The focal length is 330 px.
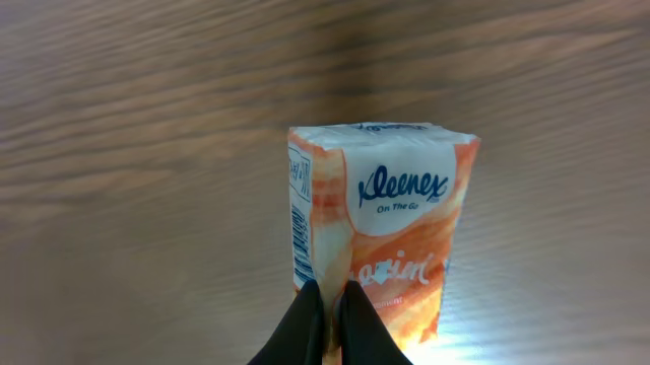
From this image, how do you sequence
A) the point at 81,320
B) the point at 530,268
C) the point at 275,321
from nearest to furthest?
the point at 530,268
the point at 275,321
the point at 81,320

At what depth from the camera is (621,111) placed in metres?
0.181

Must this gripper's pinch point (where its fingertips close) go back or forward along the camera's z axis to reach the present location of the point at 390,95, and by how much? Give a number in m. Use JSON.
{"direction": "forward", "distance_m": 0.103}

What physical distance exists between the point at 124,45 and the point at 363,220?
231mm

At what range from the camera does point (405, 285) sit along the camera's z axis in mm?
94

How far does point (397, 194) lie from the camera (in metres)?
0.080

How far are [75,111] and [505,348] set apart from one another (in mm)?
325

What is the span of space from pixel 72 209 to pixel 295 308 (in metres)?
0.240

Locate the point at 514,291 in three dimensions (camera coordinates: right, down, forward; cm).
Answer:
(11.1, 6.5, 19.5)

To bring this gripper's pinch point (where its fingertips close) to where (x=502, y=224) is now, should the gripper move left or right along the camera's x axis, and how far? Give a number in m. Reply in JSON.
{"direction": "right", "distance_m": 0.104}

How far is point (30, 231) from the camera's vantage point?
0.243m

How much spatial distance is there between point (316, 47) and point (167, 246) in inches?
6.57

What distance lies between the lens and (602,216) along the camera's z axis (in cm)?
18.5

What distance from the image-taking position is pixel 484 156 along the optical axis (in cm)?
19.3

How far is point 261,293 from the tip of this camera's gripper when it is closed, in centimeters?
13.7

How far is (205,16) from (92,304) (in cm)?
21.9

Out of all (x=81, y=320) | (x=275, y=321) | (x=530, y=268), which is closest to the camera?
(x=530, y=268)

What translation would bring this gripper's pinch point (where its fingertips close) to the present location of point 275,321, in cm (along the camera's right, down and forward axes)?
(-3.4, 5.9, 12.3)

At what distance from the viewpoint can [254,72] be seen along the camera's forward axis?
0.210 m

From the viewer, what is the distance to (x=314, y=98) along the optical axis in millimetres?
206

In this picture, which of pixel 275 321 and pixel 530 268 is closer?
pixel 530 268

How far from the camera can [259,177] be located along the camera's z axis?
8.42 inches

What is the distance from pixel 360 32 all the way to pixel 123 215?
0.662ft

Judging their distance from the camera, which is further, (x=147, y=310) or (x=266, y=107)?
(x=147, y=310)

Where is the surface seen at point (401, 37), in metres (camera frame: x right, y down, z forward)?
(0.044, -0.087, 0.196)

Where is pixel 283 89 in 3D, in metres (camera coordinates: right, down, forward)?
(-0.028, -0.059, 0.208)
